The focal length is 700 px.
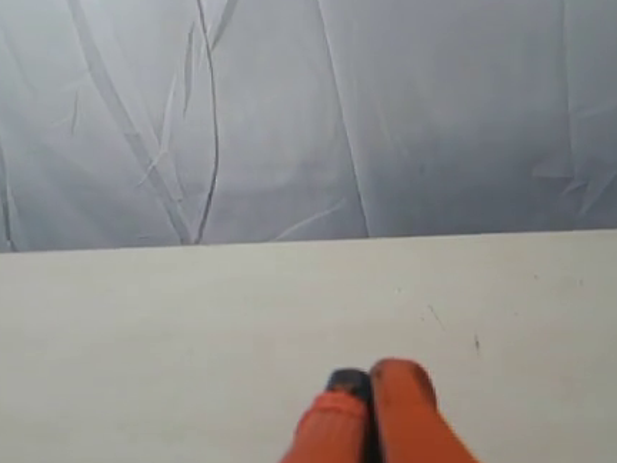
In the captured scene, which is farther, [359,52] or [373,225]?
[373,225]

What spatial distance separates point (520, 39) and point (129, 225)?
0.572 m

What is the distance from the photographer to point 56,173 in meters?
0.978

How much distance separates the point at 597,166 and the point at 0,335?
627mm

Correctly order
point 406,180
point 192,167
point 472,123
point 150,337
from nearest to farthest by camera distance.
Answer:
point 150,337, point 472,123, point 406,180, point 192,167

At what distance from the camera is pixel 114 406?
0.574 metres

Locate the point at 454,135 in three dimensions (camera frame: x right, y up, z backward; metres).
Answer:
(0.162, 0.107, -0.767)

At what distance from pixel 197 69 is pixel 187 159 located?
123 millimetres

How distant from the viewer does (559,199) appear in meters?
0.766

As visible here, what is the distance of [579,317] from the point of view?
1.792 feet

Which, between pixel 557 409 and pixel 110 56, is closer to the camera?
pixel 557 409

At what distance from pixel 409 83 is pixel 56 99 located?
453mm

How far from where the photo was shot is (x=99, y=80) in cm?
88.2

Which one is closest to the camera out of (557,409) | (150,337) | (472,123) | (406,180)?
(557,409)

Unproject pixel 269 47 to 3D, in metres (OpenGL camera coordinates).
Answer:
(-0.043, 0.203, -0.786)

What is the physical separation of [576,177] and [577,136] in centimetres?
4.9

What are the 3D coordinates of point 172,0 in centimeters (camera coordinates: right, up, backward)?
(-14.9, 25.4, -79.5)

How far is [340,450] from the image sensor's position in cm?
8.8

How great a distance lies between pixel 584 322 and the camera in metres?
0.541

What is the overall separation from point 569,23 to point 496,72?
84 millimetres

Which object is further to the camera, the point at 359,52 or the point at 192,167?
the point at 192,167

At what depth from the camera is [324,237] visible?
0.894 meters

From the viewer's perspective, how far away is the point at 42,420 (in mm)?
579
